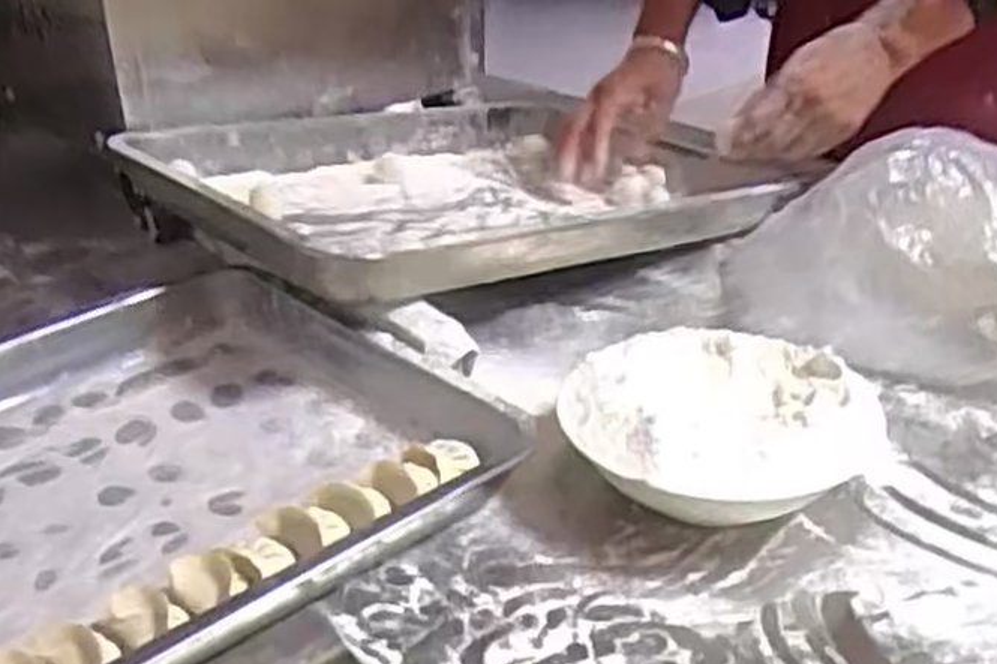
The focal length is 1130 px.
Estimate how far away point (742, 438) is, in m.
0.611
